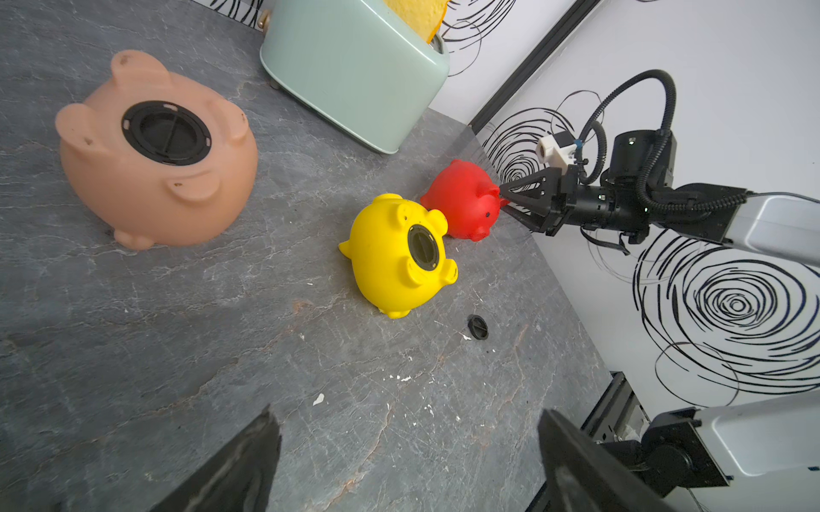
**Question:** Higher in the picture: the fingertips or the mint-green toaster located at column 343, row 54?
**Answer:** the mint-green toaster located at column 343, row 54

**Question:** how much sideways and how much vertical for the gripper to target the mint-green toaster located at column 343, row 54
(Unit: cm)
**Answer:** left 8.0, up 14.0

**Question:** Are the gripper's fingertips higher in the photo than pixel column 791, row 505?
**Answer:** yes

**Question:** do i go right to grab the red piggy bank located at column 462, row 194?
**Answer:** yes

